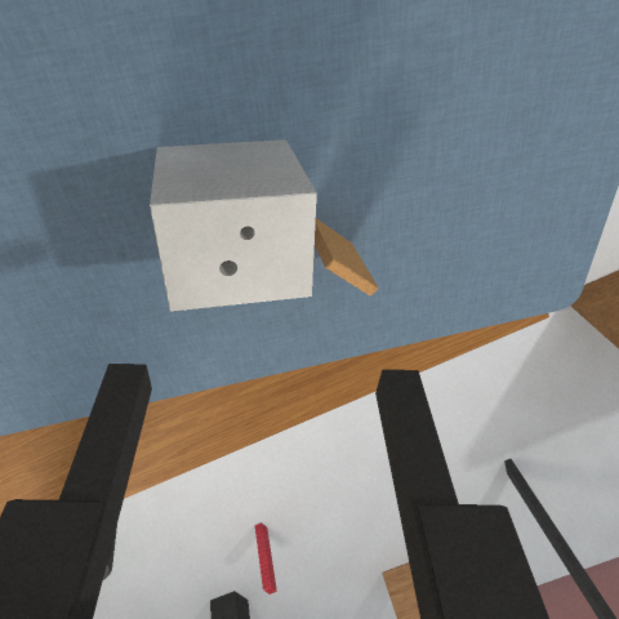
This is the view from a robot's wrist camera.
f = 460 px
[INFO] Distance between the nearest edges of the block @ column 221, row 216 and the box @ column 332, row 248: 0.012 m
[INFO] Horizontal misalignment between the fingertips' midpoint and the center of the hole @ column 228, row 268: 0.011 m
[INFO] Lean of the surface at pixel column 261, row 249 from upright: 90 deg
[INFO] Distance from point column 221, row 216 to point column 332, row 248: 0.082 m
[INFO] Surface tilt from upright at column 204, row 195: 1 deg
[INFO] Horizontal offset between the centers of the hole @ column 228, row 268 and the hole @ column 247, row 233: 0.020 m
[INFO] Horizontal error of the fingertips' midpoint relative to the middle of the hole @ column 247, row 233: 0.009 m
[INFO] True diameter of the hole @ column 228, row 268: 0.008 m
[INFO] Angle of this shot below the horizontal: 50 deg
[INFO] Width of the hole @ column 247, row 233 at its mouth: 0.007 m
